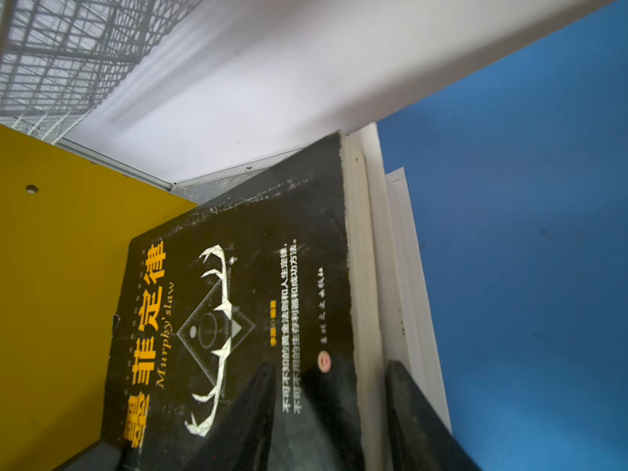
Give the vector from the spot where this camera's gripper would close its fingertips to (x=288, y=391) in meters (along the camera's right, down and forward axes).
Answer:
(-0.014, 0.006, 0.004)

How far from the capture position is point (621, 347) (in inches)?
3.61

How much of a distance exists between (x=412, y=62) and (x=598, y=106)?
223 millimetres

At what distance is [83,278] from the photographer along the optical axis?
0.673 feet

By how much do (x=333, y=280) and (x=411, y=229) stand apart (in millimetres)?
75

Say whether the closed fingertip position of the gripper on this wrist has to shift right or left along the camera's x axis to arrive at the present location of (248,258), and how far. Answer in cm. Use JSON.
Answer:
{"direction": "left", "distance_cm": 3.6}

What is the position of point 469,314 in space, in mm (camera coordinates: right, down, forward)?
(75, 35, 123)

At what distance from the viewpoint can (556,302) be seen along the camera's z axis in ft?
0.346

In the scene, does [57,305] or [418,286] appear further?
[57,305]

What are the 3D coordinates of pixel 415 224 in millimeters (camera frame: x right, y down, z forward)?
(59, -6, 150)

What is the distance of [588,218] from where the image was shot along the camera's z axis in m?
0.105

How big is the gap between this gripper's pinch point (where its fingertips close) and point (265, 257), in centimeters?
5.5

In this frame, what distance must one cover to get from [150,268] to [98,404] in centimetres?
9.5

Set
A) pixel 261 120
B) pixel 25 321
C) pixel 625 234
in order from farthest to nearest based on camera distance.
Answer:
1. pixel 261 120
2. pixel 25 321
3. pixel 625 234

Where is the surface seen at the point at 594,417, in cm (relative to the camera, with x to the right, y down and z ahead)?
(10.2, 6.2, 9.2)

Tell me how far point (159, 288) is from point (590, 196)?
24.0 centimetres

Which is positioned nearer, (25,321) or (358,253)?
(358,253)

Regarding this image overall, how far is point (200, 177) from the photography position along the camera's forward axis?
67.5 cm

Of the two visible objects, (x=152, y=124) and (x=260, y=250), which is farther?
(x=152, y=124)

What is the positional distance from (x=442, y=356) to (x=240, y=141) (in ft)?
1.592

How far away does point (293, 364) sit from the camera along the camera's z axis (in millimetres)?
101

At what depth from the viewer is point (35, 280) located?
0.610 ft

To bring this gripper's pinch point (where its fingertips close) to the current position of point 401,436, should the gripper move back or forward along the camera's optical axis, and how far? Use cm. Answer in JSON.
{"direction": "back", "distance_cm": 3.0}

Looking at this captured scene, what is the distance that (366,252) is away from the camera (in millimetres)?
104

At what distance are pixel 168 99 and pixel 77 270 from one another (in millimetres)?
331

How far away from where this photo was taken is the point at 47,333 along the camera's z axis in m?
0.185

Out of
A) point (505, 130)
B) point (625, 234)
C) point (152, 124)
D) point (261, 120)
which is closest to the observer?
point (625, 234)
